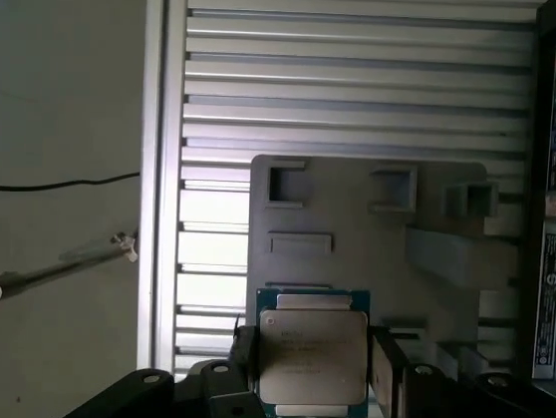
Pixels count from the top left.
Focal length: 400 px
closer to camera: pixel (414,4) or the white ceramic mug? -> White ceramic mug not visible
